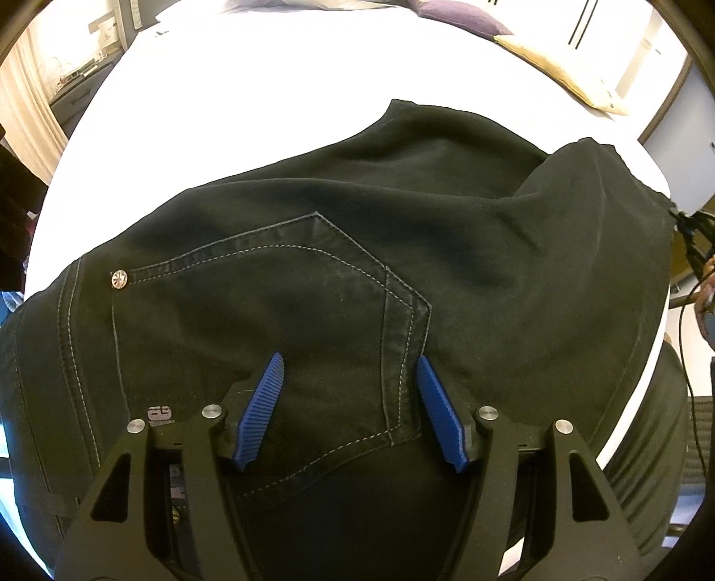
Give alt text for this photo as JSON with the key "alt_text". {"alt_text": "A gripper with blue-padded fingers over dark stitched clothing laid on a white bed, with cushions at the far end."}
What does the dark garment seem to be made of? Denim or similar cotton fabric
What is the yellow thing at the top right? A pillow or cushion
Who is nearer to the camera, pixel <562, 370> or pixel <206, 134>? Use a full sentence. Comparing pixel <562, 370> with pixel <206, 134>, the nearer to the camera is pixel <562, 370>.
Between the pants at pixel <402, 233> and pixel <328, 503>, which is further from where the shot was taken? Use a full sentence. Depth comparison of pixel <328, 503> and the pants at pixel <402, 233>: the farther is the pants at pixel <402, 233>.
